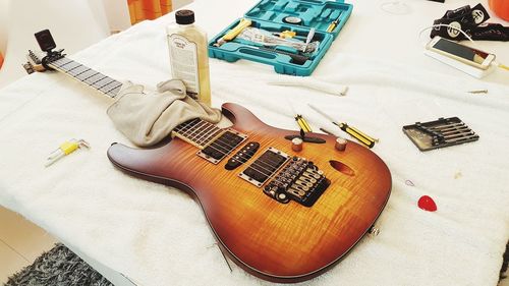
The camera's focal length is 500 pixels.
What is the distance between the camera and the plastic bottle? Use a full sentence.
The camera's distance to the plastic bottle comes out to 102.7 cm.

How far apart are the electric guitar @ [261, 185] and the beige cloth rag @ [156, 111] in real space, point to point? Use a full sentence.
The vector from the electric guitar @ [261, 185] to the beige cloth rag @ [156, 111] has a length of 28.1 cm.

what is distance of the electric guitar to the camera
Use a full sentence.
The scene depth at the electric guitar is 86.6 cm.

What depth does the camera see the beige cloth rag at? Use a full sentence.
In camera coordinates, the beige cloth rag has a depth of 99.5 cm.

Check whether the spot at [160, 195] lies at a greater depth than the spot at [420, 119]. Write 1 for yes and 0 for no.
0

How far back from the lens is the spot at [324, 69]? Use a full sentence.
The spot at [324, 69] lies at roughly 125.9 cm from the camera.

